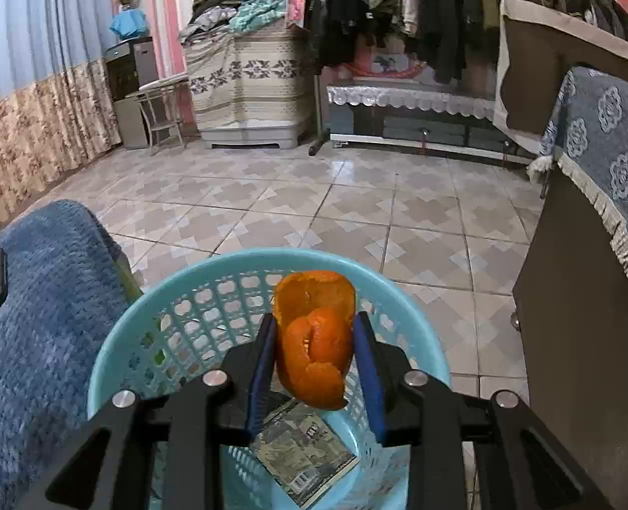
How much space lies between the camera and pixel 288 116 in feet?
5.790

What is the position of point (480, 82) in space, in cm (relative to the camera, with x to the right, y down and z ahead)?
(109.6, -111.6, 157.3)

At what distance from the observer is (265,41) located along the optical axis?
145.9cm

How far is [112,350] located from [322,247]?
92.5 centimetres

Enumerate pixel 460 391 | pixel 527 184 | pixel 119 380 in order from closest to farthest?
1. pixel 119 380
2. pixel 460 391
3. pixel 527 184

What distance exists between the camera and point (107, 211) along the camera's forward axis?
1.453 m

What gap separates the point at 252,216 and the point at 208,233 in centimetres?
20.4

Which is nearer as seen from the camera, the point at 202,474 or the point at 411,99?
the point at 202,474

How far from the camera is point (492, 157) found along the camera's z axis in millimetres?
1573

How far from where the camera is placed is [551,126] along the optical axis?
451 mm

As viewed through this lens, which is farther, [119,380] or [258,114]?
[258,114]

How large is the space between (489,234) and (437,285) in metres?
0.399

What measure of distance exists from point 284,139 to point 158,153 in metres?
1.104

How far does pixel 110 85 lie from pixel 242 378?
3148 millimetres

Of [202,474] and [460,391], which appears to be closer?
[202,474]

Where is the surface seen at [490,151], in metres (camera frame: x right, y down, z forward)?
(1.068, -0.610, 1.570)

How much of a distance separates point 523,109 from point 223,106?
69.83 inches

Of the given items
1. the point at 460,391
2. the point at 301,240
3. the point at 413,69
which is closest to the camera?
the point at 460,391

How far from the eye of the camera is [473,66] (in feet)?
4.991

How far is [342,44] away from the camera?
1515 mm

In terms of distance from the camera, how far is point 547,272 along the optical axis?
1.798 feet

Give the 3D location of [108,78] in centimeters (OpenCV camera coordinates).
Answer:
(-190.1, -159.9, 202.5)

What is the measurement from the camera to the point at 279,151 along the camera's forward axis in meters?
1.885
